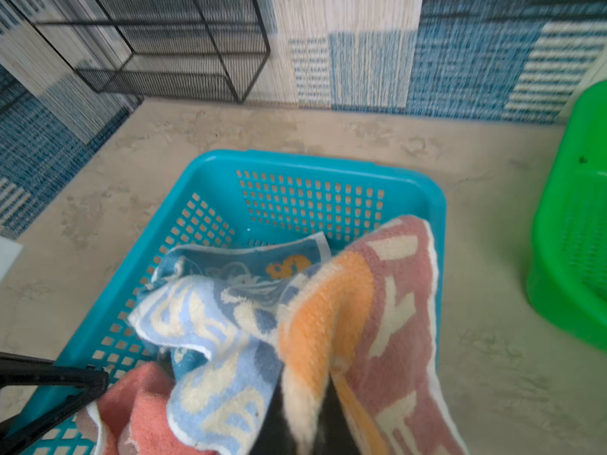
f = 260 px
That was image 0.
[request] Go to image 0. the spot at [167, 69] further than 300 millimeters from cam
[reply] Yes
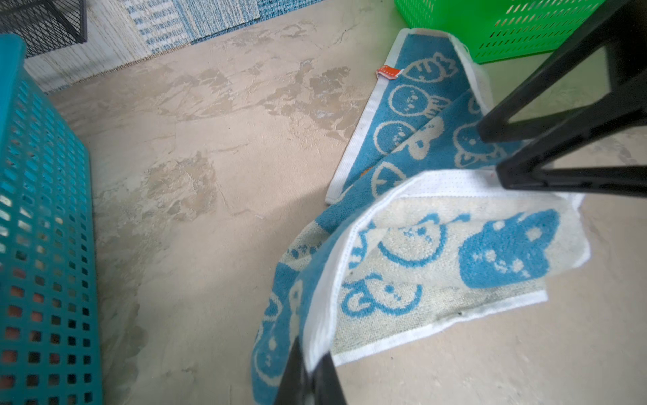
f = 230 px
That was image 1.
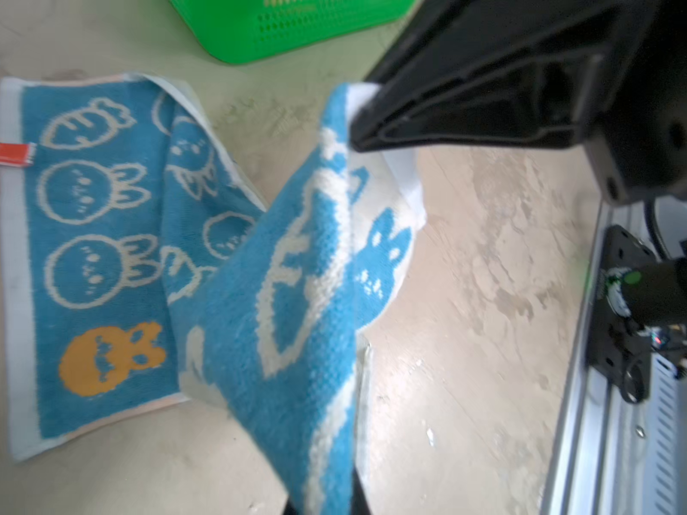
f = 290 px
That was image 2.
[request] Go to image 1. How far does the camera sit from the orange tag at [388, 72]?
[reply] Approximately 283 millimeters.
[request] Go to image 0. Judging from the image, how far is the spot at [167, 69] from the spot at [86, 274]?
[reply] About 391 millimeters apart.
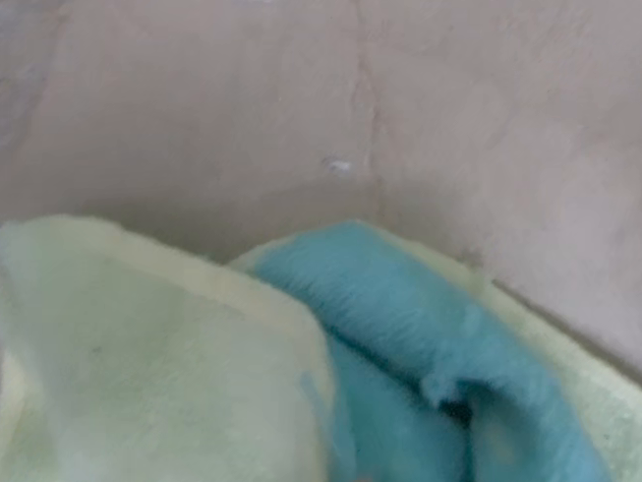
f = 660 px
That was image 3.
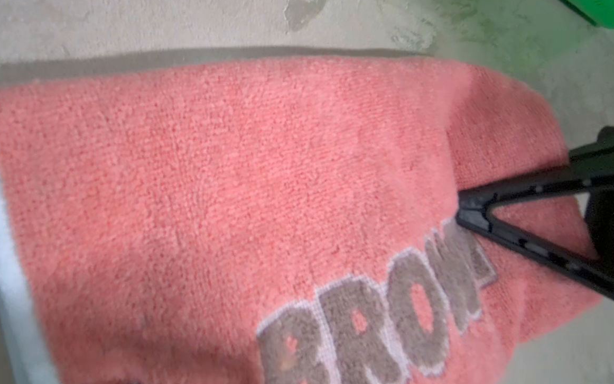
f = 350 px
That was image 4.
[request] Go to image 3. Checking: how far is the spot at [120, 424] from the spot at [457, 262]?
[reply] Best guess: 81 millimeters.
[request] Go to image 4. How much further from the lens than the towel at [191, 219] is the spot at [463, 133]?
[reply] Close to 102 millimeters.
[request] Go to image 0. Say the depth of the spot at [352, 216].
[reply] Depth: 267 millimeters.
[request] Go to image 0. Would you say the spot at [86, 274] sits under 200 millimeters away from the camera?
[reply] No
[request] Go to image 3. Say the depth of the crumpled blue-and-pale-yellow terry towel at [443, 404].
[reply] It's 132 millimeters away.
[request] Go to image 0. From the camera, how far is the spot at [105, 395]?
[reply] Maybe 209 millimeters.
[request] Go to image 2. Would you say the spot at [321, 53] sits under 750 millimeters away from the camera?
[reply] Yes
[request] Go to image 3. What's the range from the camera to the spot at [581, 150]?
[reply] 155 millimeters, roughly.
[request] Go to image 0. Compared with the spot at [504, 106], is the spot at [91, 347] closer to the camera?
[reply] Yes
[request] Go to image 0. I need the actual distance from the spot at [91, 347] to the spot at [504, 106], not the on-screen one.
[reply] That's roughly 572 millimeters.
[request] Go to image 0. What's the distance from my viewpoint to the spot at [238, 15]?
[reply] Approximately 407 millimeters.
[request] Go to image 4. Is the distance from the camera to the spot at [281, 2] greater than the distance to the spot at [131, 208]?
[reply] Yes
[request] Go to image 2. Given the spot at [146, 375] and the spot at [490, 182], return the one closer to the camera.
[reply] Looks like the spot at [146, 375].
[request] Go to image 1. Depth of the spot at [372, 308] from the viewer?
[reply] 170 millimeters or so.
